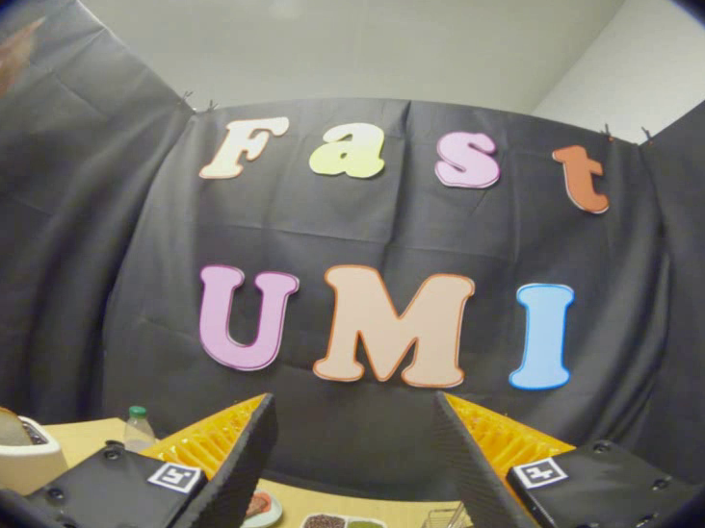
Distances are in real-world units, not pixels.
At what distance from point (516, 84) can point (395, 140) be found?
1.81 meters

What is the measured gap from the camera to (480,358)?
1.976 ft

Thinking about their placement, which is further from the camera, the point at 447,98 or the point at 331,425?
the point at 447,98

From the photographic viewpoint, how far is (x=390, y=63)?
169.3 centimetres

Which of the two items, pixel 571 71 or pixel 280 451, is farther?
pixel 571 71

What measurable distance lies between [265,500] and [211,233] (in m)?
0.76

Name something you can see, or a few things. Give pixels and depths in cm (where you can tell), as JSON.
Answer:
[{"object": "small plate", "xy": [262, 511]}, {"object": "black cloth wall", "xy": [363, 232], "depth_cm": 72.3}, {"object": "pale ceiling", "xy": [353, 20]}, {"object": "white toaster", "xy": [12, 453]}, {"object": "clear bottle", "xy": [139, 429]}]

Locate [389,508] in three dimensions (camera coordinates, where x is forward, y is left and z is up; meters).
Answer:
(0.486, -0.076, -0.618)

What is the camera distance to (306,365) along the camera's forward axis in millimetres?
656

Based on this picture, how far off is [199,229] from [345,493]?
0.88 m

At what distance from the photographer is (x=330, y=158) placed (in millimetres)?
807

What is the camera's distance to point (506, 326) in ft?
2.02

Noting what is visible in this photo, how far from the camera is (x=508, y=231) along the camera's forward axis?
681mm

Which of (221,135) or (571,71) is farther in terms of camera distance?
(571,71)

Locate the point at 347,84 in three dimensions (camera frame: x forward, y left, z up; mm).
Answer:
(1884, 49, 1456)

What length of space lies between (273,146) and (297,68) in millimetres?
1423

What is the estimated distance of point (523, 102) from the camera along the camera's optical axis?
187.4 centimetres

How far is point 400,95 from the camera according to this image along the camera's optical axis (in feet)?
6.47
